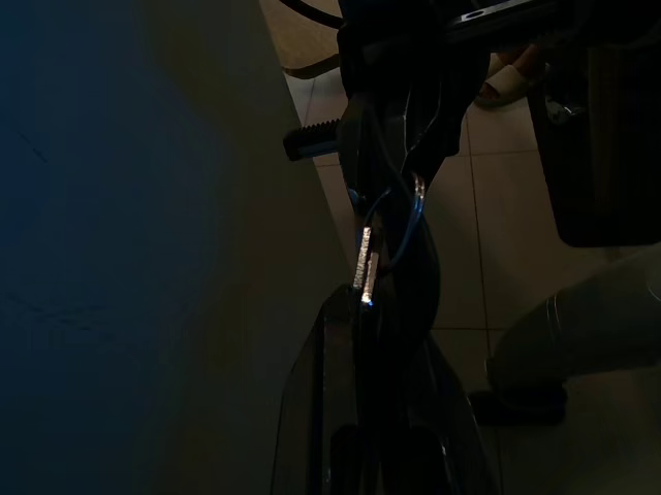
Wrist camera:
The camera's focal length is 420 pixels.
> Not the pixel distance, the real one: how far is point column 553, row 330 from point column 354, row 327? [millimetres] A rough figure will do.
484 mm
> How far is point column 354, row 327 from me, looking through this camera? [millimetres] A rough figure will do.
81 mm
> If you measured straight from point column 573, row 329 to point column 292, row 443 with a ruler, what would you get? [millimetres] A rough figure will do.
481 mm
